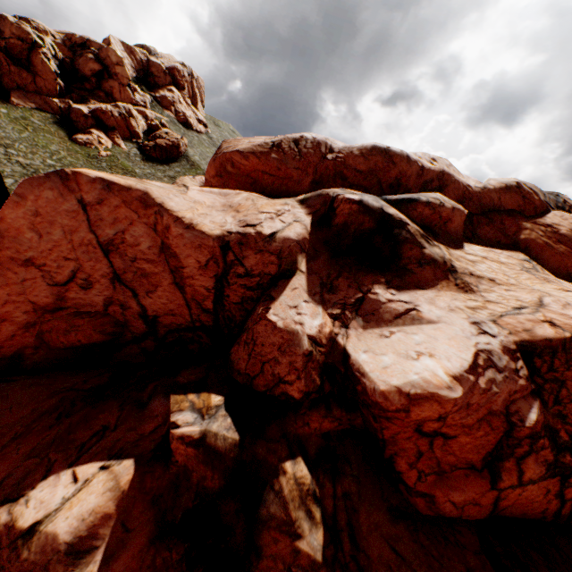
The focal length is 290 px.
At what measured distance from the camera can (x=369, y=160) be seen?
22.8 metres

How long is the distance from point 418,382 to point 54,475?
48.4 ft

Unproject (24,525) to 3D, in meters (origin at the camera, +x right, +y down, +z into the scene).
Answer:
(-9.20, 8.44, 10.06)

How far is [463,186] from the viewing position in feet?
77.8

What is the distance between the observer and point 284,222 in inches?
720

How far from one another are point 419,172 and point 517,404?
18.0m

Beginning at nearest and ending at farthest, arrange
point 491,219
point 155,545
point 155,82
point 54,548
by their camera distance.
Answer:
1. point 54,548
2. point 155,545
3. point 491,219
4. point 155,82

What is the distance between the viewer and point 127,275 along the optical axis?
17297 mm

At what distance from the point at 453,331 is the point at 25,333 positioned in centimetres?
2301

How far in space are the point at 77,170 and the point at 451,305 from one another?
2247 centimetres

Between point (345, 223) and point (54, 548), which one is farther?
point (345, 223)

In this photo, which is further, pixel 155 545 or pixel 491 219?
pixel 491 219

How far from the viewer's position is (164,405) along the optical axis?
44.0 ft

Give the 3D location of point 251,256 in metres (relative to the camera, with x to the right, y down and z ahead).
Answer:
(-2.03, -1.71, 16.88)

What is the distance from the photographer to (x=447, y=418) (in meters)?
11.0

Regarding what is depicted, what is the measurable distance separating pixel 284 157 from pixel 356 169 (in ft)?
19.5

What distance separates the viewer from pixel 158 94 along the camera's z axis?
67125 millimetres

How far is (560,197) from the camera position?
27.2 meters

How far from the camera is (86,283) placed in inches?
664

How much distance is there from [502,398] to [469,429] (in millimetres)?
1857

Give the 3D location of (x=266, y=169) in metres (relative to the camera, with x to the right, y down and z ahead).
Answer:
(-1.61, -9.78, 23.98)

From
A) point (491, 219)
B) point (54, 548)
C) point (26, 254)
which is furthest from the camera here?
point (491, 219)

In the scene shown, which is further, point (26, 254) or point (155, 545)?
point (26, 254)
